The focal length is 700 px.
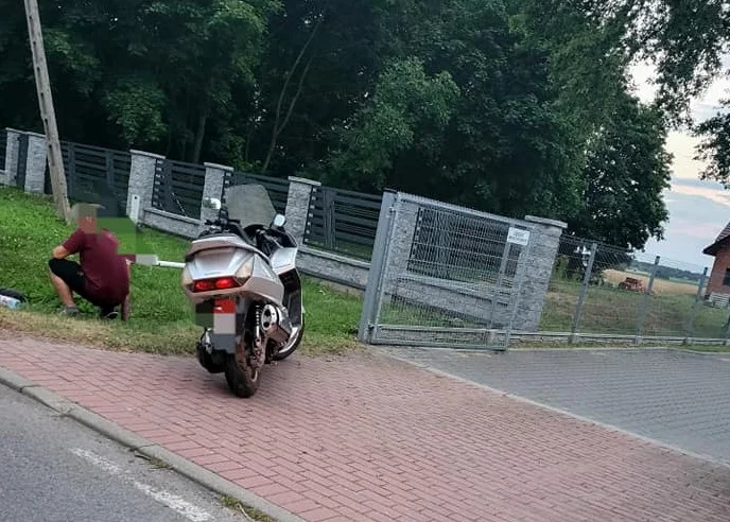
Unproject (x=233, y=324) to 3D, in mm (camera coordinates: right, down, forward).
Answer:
(-983, 474, 5223)

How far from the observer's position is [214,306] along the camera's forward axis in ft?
17.0

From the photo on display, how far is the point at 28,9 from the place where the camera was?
532 inches

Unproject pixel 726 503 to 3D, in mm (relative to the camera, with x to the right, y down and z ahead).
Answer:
(2917, 1958, 5621)

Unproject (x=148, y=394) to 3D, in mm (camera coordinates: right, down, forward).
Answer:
(-1635, 1003, 5246)

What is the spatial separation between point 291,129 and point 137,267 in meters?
23.5

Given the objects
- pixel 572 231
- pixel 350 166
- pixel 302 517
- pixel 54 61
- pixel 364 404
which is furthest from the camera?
pixel 572 231

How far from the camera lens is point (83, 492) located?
3600 mm

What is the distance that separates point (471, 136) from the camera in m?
29.7

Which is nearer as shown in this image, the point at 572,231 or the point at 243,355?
the point at 243,355

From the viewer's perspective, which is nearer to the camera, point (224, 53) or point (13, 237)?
point (13, 237)

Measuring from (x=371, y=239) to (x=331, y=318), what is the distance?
348 cm

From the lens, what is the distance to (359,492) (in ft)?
13.9

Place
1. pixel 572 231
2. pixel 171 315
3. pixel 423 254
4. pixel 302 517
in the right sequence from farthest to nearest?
pixel 572 231 → pixel 423 254 → pixel 171 315 → pixel 302 517

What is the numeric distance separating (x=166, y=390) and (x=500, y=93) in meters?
26.9

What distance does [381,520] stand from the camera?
154 inches

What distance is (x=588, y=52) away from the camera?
46.6 ft

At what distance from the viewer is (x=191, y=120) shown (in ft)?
93.8

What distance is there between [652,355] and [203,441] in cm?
1271

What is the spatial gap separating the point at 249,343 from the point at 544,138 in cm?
2568

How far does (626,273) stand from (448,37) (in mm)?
18689

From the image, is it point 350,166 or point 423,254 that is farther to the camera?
point 350,166

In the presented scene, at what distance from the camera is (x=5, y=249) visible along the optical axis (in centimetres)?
973
